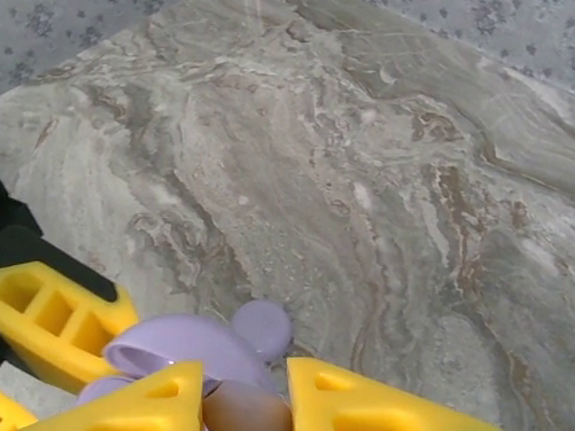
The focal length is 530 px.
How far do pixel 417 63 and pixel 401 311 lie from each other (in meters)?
0.324

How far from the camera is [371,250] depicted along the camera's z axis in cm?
47.0

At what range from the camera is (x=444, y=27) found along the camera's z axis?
2.188ft

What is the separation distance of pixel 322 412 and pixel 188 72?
0.616 m

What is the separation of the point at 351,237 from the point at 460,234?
0.309ft

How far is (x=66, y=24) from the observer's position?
2.345 feet

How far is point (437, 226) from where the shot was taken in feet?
1.580

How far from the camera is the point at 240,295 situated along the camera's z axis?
0.449m

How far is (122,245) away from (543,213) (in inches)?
15.12

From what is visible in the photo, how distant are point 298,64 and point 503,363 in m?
0.400

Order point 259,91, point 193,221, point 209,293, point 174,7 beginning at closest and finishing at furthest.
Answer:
point 209,293, point 193,221, point 259,91, point 174,7

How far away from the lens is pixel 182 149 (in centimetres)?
55.8

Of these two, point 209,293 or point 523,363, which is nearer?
point 523,363

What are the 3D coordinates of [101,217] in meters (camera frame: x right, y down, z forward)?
(-0.185, 0.002, 0.507)

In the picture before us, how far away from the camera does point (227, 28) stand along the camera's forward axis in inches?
27.22

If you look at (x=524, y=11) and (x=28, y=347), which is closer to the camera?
(x=28, y=347)

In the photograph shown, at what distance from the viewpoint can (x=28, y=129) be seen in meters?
0.594

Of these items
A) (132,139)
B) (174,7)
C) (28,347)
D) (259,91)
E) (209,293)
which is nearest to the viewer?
(28,347)

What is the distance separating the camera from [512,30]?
0.604 meters

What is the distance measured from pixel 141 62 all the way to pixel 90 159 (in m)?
0.175

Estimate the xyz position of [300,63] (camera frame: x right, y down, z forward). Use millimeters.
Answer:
(16, -187, 636)

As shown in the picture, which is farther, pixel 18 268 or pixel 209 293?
pixel 209 293

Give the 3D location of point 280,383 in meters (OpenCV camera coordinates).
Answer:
(-0.006, 0.127, 0.404)
